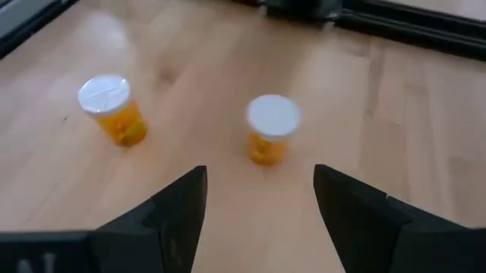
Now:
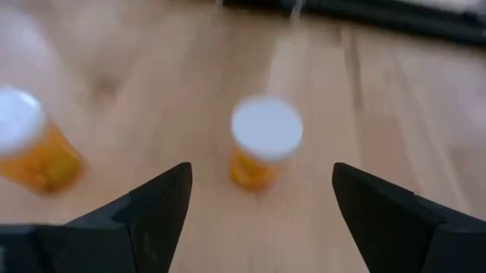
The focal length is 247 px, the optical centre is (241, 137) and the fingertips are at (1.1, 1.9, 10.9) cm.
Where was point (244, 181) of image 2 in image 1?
[256, 157]
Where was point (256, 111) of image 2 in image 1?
[265, 105]
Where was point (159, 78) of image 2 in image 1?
[207, 72]
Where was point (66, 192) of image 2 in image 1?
[135, 146]
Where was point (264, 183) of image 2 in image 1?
[270, 161]
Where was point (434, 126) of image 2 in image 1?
[441, 136]
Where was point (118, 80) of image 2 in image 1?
[177, 71]
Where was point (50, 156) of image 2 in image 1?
[129, 122]
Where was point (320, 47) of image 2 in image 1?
[346, 57]
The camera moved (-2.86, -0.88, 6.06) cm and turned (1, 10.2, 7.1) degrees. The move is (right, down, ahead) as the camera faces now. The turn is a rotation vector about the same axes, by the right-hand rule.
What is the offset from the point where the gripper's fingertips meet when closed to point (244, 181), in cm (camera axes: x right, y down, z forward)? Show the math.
Same point in image 1: (256, 157)
Lens distortion: small
Corrected for the turn = (256, 157) rotated by (-1, -10.2, -7.1) degrees = (215, 162)
Shift in x = 215 - 244 = -29 px
Pixels from centre = 215 - 241 = -26 px
Depth = (focal length * move right - pixels from centre * move ahead) / shift = (247 * (-2.86) - (-26) * 6.06) / (-29) = (-706.42 - (-157.56)) / (-29) = -548.86 / (-29) = 18.9 cm
Right of the camera = (x - centre x) * depth / focal length = (244 - 241) * 18.9 / 247 = 0.2 cm
Down from the camera = (y - centre y) * depth / focal length = (181 - 137) * 18.9 / 247 = 3.4 cm
From the fingertips = (right, down, depth) - fingertips = (0.2, 3.4, 18.9) - (1.1, 1.9, 10.9) = (-0.9, 1.5, 8.0) cm
Is that point where the fingertips would close? no
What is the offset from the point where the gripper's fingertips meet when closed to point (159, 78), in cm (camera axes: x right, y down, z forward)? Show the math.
Same point in image 1: (207, 72)
Lens distortion: small
Corrected for the turn = (207, 72) rotated by (-1, -10.2, -7.1) degrees = (153, 81)
Shift in x = 153 - 159 = -6 px, too small to triangulate
Depth ≈ 25.1 cm
Right of the camera = (x - centre x) * depth / focal length = (159 - 241) * 25.1 / 247 = -8.3 cm
Down from the camera = (y - centre y) * depth / focal length = (78 - 137) * 25.1 / 247 = -6.0 cm
From the fingertips = (right, down, depth) - fingertips = (-8.3, -6.0, 25.1) - (1.1, 1.9, 10.9) = (-9.4, -7.9, 14.2) cm
Is that point where the fingertips would close? no
